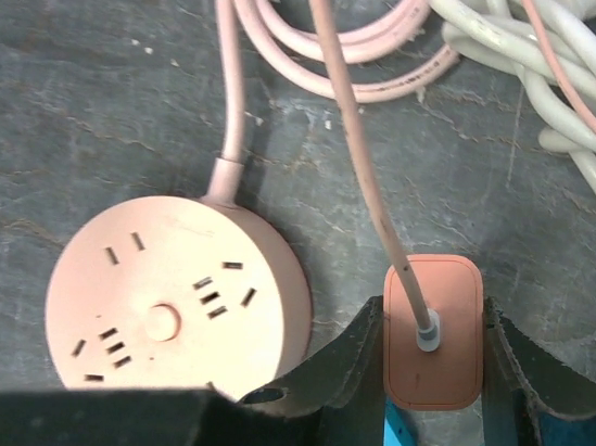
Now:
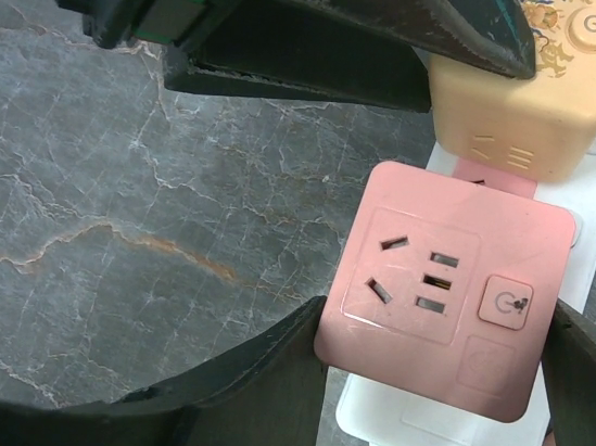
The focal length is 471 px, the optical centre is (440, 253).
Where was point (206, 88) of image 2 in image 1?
moved
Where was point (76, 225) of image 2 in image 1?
out of view
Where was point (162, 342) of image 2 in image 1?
out of view
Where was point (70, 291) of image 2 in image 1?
out of view
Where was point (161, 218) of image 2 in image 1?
out of view
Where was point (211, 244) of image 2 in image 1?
out of view
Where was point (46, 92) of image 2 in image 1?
out of view
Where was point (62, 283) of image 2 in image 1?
out of view
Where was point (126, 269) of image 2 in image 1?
out of view
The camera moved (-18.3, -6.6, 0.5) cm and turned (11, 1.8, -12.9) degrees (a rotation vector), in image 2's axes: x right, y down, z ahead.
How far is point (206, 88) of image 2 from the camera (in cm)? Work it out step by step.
Same point in image 1: it moved, so can't triangulate
Depth ≈ 12.8 cm
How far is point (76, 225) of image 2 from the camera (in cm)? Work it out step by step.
Same point in image 1: out of view, so can't triangulate
Depth ≈ 22.7 cm
